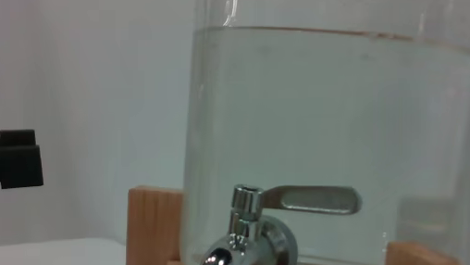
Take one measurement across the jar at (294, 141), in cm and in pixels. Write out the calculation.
Physical size ≈ 13.8 cm
Edges: (188, 135), (461, 151)
Size in pixels = sqrt((461 - 188)^2 + (151 - 135)^2) = 273 px
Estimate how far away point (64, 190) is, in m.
0.839
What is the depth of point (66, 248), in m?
0.702
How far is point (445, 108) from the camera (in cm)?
26.2
